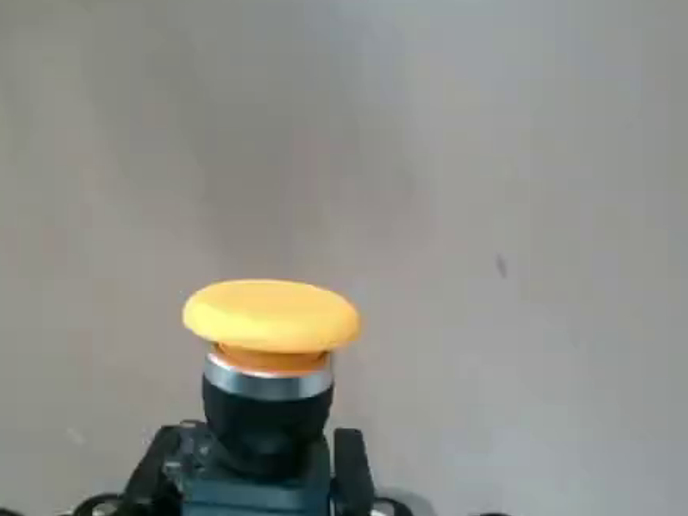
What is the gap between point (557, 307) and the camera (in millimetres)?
266

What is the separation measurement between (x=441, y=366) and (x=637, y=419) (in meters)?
0.084

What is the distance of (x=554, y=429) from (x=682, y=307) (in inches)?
2.88

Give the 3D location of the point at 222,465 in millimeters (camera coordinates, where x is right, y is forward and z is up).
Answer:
(-26, 127, -44)

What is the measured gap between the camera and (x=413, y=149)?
0.267 m

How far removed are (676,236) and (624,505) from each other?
4.60 inches

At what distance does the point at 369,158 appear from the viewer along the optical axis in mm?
269

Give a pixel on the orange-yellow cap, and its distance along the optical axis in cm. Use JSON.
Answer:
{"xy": [269, 322], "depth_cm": 12.4}

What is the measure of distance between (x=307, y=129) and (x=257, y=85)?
0.099ft

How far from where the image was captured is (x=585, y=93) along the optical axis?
0.260m

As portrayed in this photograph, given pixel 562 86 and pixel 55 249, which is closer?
pixel 562 86

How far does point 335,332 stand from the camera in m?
0.128

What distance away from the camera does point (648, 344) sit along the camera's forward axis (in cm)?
26.4

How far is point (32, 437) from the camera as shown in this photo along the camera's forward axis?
290 millimetres

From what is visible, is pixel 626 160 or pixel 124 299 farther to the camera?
pixel 124 299

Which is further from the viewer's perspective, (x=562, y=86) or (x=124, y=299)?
(x=124, y=299)

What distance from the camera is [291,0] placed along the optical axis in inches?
10.53

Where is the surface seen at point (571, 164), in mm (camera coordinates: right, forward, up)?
(95, 262, 39)
